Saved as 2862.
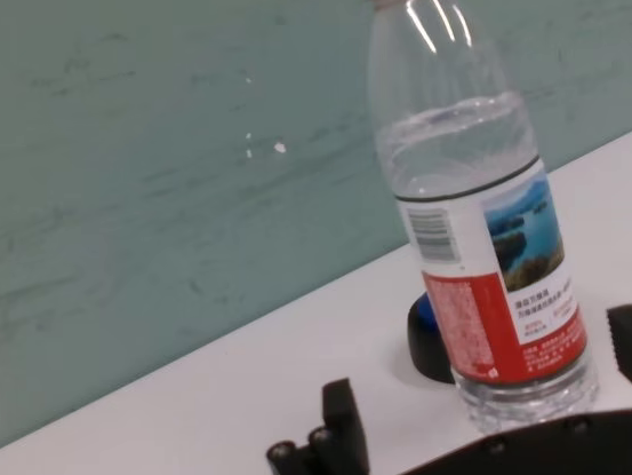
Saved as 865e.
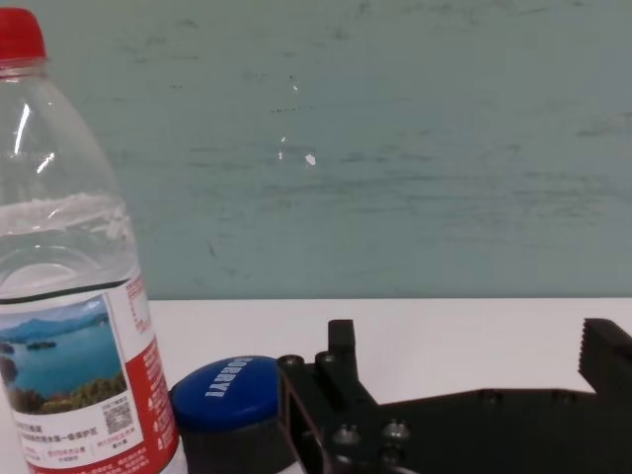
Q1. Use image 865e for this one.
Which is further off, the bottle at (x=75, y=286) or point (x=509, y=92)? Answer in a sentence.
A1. Ranking the bottle at (x=75, y=286) and point (x=509, y=92) by depth, the farther comes out as point (x=509, y=92).

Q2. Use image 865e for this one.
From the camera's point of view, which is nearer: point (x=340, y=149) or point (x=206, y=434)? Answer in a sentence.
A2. Of point (x=340, y=149) and point (x=206, y=434), the shallower in depth is point (x=206, y=434).

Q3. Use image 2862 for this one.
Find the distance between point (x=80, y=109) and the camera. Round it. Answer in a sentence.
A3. The distance between the lens and point (x=80, y=109) is 49 centimetres.

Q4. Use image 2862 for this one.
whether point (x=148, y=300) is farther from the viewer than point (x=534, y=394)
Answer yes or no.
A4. Yes.

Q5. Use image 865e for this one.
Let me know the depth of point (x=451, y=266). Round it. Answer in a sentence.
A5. The range from the camera to point (x=451, y=266) is 49 centimetres.

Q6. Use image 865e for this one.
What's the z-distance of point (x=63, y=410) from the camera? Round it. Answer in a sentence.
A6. From the look of it, point (x=63, y=410) is 23 centimetres from the camera.

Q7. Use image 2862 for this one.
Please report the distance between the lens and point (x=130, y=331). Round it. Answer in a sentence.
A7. The distance from the camera to point (x=130, y=331) is 54 centimetres.

